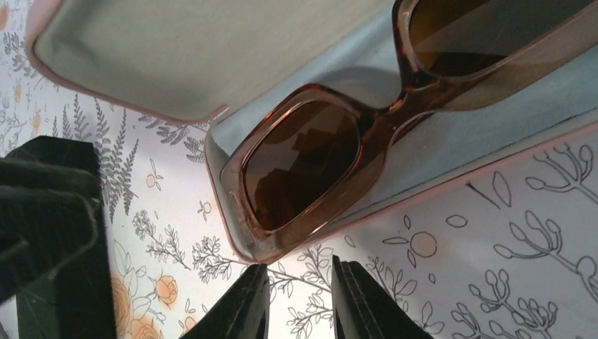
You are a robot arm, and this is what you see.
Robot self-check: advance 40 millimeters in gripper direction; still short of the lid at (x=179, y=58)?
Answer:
yes
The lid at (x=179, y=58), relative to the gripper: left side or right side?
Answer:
left
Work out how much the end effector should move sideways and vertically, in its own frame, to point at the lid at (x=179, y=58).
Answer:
left by 51 millimeters / up by 61 millimeters
